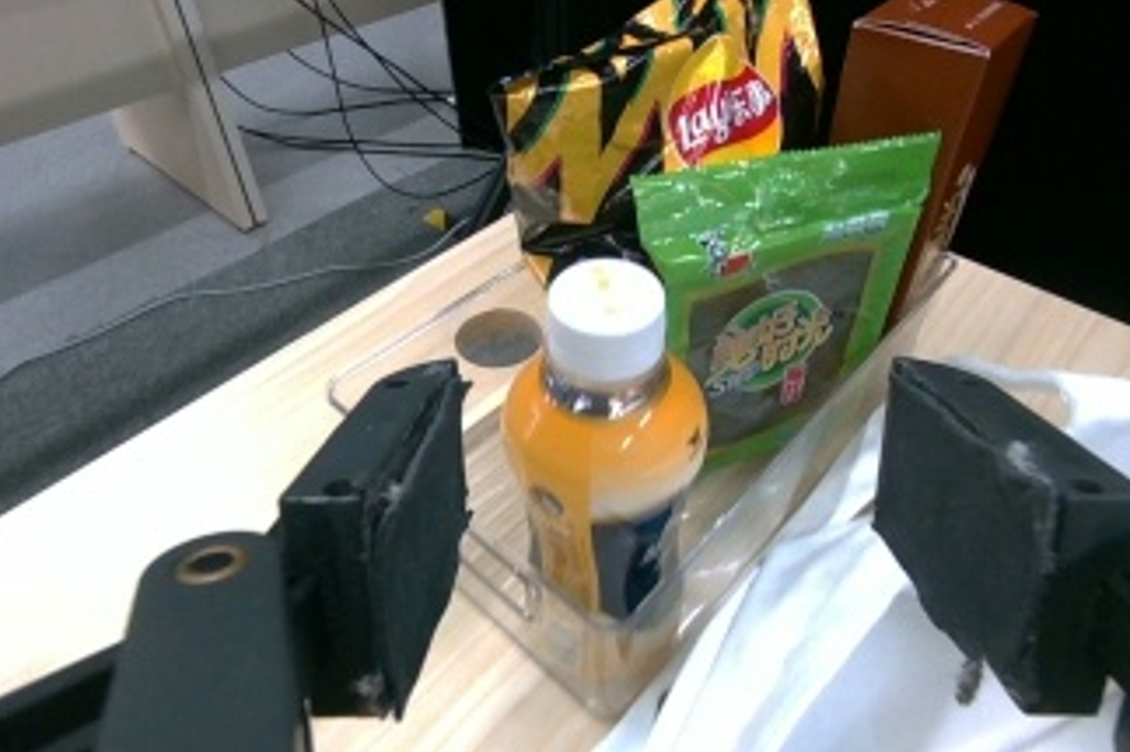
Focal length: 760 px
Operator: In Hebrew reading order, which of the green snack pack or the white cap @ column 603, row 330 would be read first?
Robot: the green snack pack
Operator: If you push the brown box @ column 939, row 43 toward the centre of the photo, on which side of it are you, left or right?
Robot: right
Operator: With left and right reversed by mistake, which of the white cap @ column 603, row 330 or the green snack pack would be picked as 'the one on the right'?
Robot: the white cap
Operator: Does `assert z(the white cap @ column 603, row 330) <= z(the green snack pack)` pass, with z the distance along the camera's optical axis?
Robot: yes
